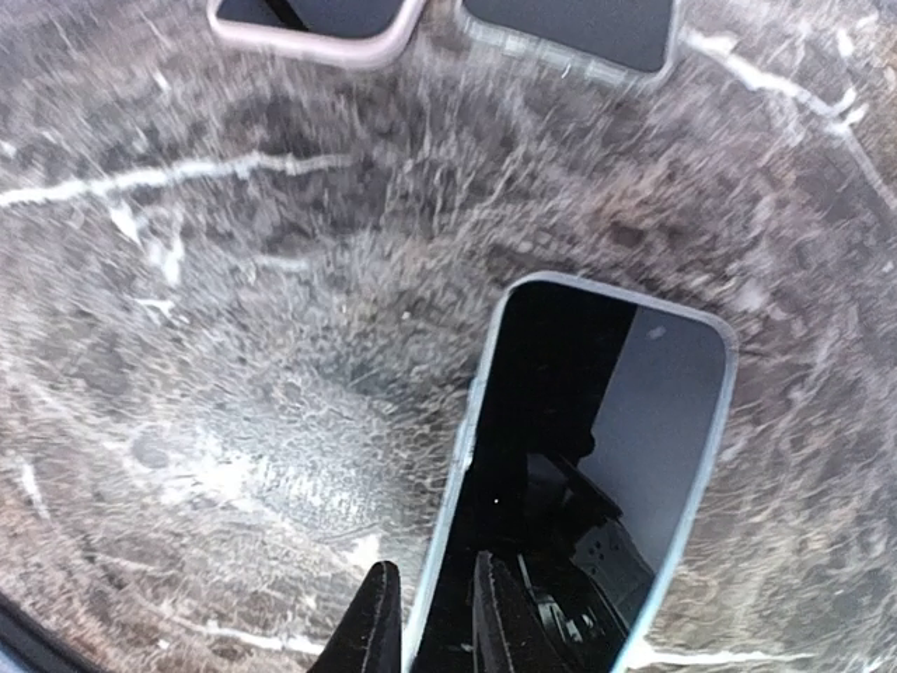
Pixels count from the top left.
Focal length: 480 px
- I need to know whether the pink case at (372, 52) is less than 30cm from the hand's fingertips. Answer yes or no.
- yes
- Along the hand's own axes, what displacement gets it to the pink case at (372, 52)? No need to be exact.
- 2cm left; 11cm up; 9cm forward
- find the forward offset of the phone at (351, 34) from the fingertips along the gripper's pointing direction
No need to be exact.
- 10cm
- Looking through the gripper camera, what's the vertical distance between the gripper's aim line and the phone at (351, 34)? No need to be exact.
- 12cm up
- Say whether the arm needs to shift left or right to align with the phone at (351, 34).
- left
